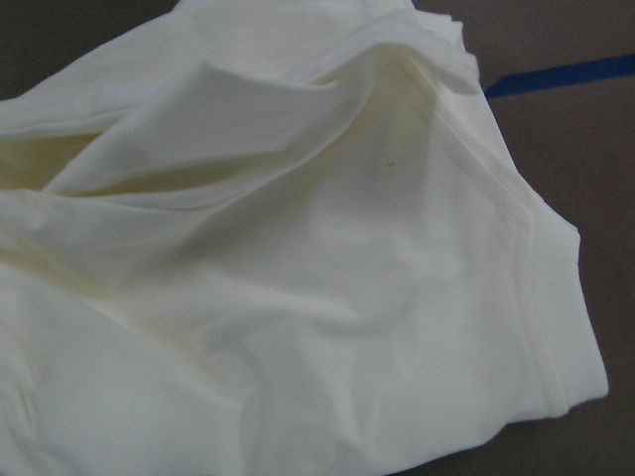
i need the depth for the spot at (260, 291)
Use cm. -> Close to 23.3cm.
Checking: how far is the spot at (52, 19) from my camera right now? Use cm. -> Estimated at 24.5cm.
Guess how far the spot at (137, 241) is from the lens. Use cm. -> Close to 22.1cm.
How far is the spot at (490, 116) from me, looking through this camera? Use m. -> Maybe 0.225m.
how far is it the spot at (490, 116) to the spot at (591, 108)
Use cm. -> Estimated: 5.1cm.
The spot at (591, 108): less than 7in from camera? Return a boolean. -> false
